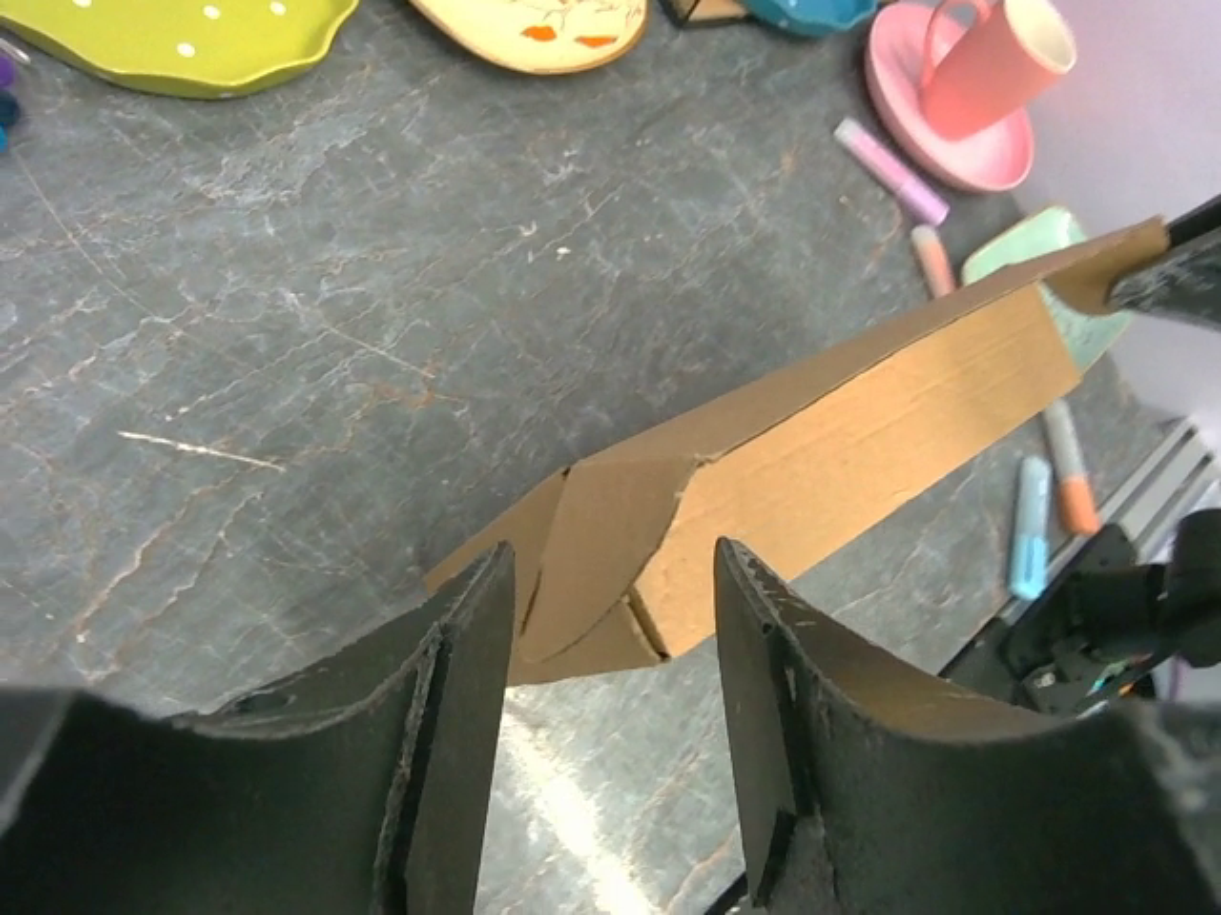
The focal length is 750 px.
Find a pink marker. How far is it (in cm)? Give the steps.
Position in the image: (922, 201)
Endpoints: (837, 125), (942, 220)
Apparent size = √((942 − 837)² + (220 − 125)²) = 142 px
Physical size ≈ 11.7 cm
Depth = focal length × physical size ÷ apparent size = 750 × 11.7 ÷ 142 = 61.8 cm
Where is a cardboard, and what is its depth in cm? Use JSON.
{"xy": [794, 462], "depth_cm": 23.5}
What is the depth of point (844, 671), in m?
0.081
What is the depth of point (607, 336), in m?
0.452
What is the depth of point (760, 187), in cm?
55.6
